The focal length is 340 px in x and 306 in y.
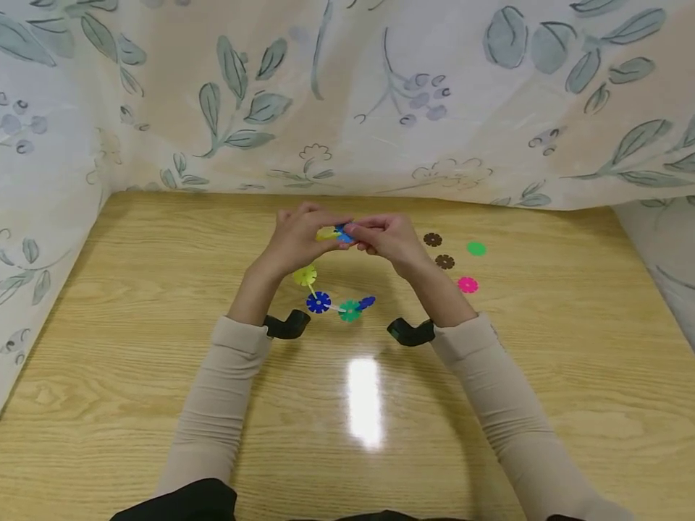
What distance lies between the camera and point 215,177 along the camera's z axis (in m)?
0.577

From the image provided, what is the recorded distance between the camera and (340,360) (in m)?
0.503

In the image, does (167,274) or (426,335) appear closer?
(426,335)

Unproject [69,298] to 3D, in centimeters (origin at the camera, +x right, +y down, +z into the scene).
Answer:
(-45.5, 6.9, 52.9)

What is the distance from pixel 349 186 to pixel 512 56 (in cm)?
29.0

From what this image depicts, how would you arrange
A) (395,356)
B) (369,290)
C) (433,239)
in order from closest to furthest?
1. (395,356)
2. (369,290)
3. (433,239)

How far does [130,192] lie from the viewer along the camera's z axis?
672 mm

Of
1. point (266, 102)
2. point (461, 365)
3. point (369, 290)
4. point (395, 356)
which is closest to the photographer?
point (461, 365)

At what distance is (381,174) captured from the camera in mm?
552

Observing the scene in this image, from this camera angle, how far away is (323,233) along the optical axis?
45.1 centimetres

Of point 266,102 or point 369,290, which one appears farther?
point 369,290

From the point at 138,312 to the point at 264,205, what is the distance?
1.039 feet

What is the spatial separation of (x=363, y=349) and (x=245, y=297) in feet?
0.740

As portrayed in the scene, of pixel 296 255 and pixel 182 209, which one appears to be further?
pixel 182 209

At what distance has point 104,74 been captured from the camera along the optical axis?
0.447 meters

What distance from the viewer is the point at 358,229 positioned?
1.442ft

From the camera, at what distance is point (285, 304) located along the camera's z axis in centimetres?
54.1

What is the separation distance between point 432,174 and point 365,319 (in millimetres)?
279

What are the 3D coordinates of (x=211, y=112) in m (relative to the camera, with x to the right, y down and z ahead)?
(-0.193, -0.233, 0.471)

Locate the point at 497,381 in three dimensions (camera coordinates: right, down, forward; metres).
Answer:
(0.158, 0.142, 0.369)

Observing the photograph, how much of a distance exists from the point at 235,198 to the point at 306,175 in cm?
20.6

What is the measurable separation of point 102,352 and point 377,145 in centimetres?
53.2

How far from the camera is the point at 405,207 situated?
0.689 m
